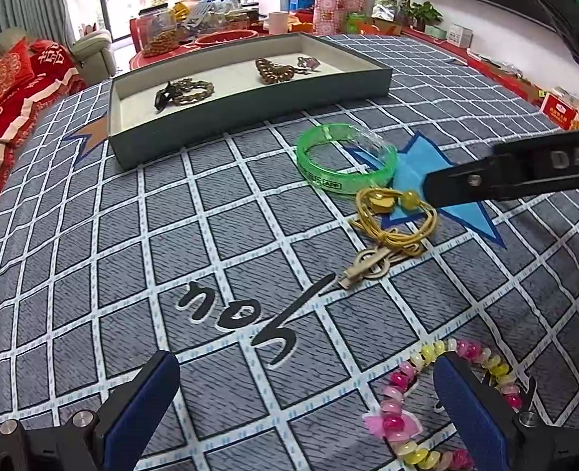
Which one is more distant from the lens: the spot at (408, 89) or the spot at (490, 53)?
I'd go with the spot at (490, 53).
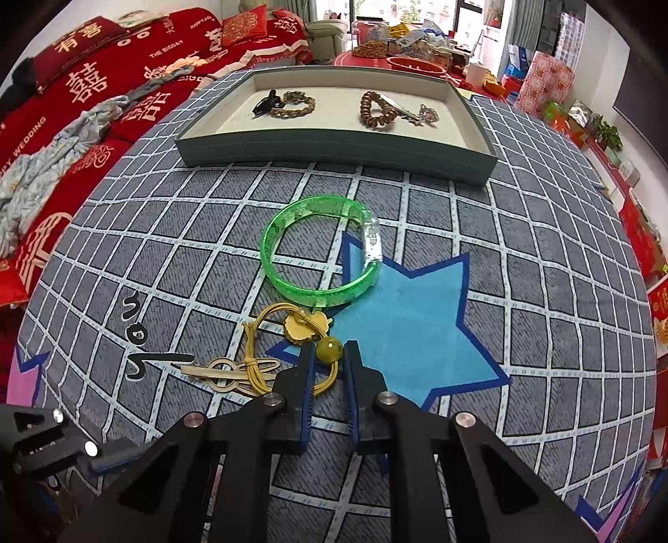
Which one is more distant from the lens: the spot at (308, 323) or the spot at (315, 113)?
I'd go with the spot at (315, 113).
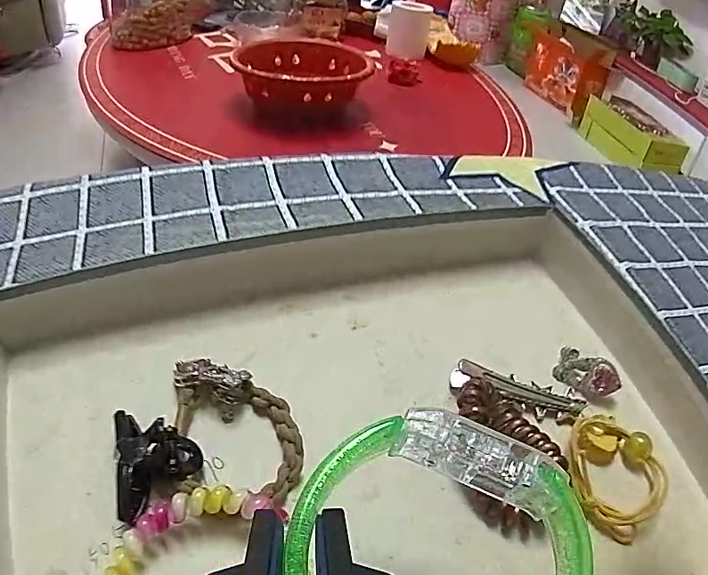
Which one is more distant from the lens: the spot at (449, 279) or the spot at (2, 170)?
I'd go with the spot at (2, 170).
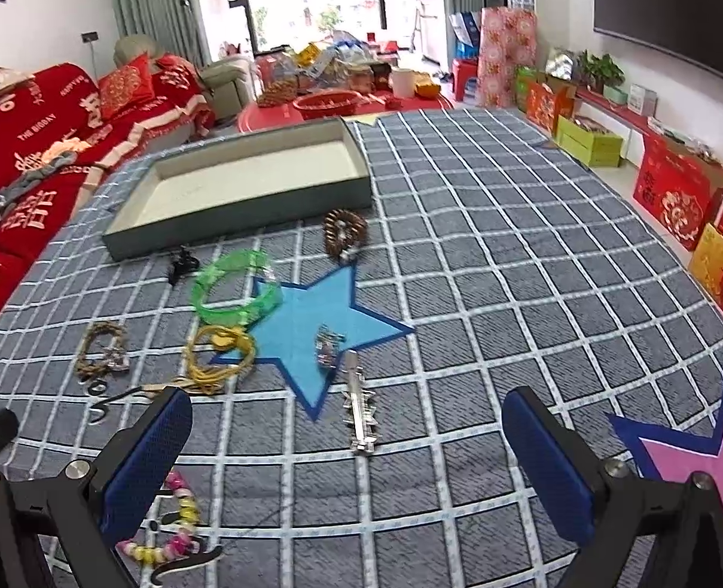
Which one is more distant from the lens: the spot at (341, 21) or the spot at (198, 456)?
I'd go with the spot at (341, 21).
